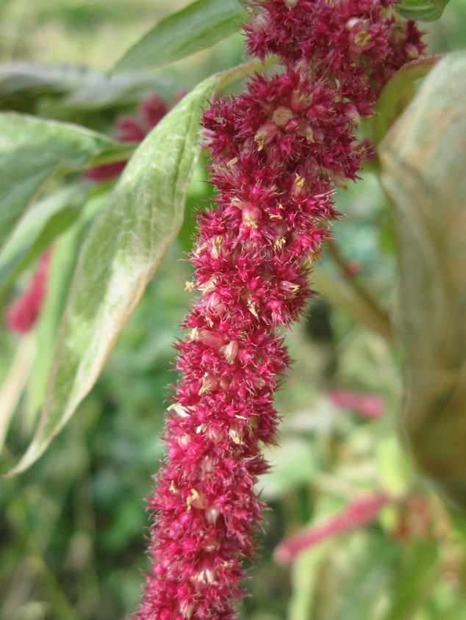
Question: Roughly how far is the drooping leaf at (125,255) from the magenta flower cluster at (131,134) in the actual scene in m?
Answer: roughly 0.065 metres

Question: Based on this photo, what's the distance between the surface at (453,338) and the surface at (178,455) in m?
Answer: roughly 0.050 metres

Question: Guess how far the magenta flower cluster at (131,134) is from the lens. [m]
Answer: roughly 0.174 metres

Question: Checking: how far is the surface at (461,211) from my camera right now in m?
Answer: roughly 0.102 metres

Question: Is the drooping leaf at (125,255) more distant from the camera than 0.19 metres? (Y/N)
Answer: N

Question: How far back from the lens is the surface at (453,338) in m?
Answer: roughly 0.119 metres

